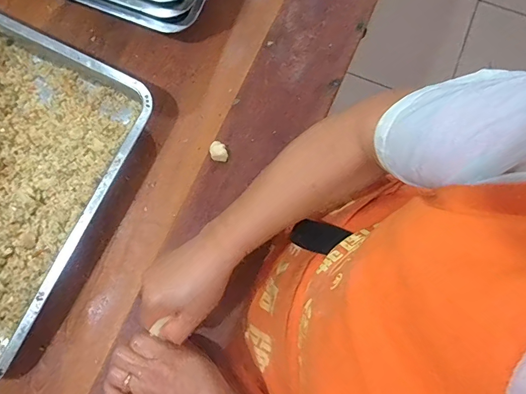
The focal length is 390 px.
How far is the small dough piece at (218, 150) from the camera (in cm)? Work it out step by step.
Edges: (218, 141), (218, 162)
Real size ≈ 2.8 cm
Size in pixels = 162 - 141 = 21 px
Depth = focal length × real size / size in pixels = 390 × 2.8 / 21 = 52.0 cm
